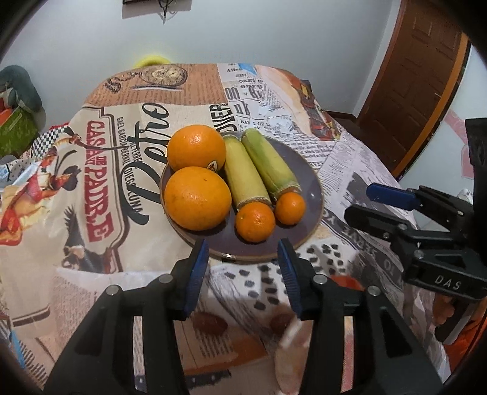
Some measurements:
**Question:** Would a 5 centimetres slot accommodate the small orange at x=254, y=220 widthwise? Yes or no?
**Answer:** Yes.

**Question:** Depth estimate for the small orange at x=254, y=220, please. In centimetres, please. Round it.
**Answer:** 17

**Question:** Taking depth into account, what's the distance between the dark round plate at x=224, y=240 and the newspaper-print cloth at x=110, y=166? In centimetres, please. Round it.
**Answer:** 20

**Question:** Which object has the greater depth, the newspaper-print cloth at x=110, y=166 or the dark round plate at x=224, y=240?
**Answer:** newspaper-print cloth

